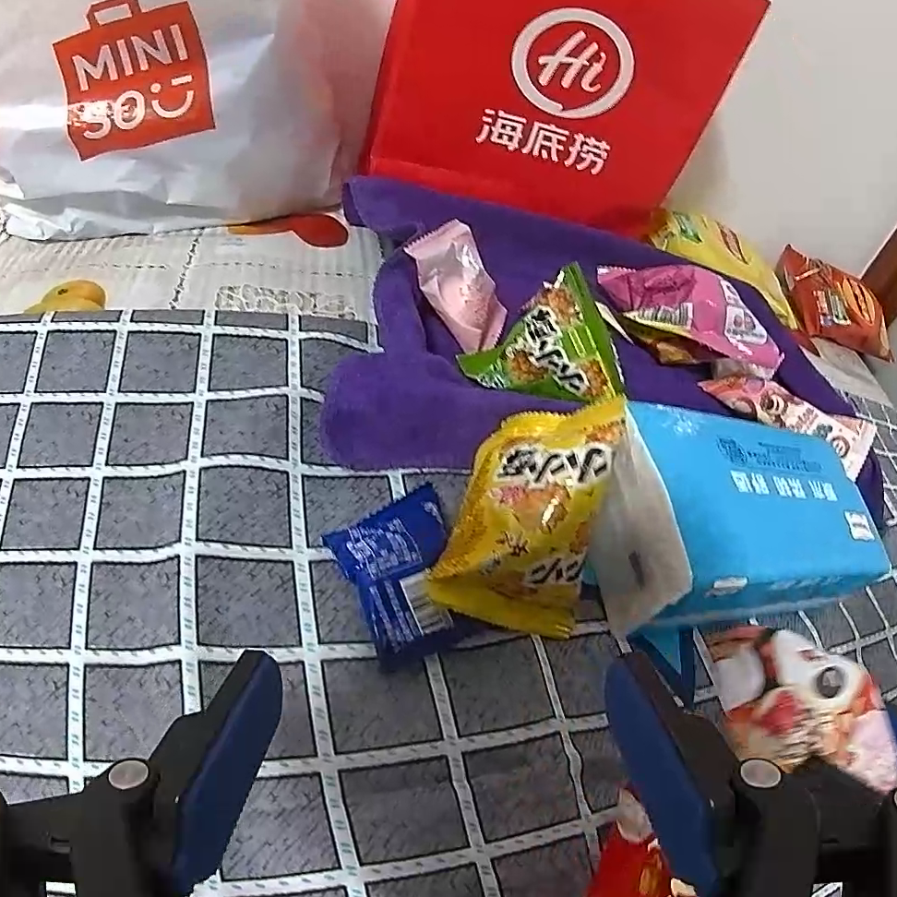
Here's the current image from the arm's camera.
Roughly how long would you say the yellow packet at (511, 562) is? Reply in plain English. Maybe 81 millimeters.
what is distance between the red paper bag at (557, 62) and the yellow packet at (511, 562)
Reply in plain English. 333 millimeters or so.
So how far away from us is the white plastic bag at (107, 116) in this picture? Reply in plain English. It's 222 millimeters away.
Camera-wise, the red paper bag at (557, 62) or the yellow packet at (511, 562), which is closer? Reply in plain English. The yellow packet, it seems.
